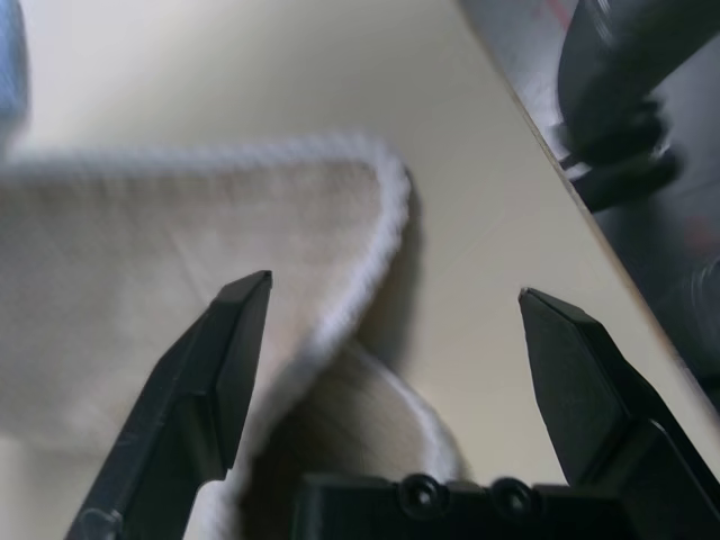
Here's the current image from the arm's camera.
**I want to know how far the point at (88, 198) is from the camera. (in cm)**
18.8cm.

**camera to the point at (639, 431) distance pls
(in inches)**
3.0in.

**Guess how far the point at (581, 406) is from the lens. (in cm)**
9.1cm.

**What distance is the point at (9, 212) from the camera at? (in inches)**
7.3in.

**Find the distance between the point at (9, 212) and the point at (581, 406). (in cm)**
22.2cm.

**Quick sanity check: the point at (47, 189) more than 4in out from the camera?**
Yes.

